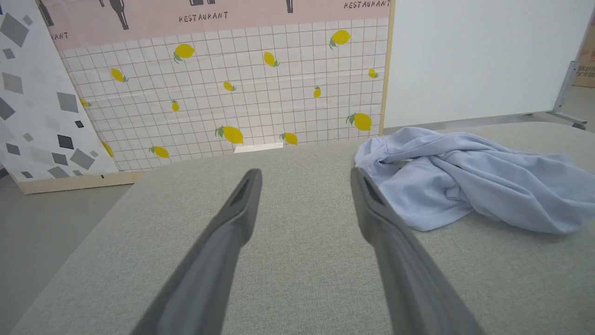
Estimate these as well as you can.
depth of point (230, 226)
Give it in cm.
about 7.4cm

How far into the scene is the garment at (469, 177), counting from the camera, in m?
about 0.272m

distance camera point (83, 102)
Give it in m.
about 0.884m

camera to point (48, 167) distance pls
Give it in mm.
about 1010mm

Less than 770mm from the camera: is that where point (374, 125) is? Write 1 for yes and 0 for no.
0

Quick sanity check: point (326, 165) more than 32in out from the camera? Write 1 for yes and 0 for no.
0

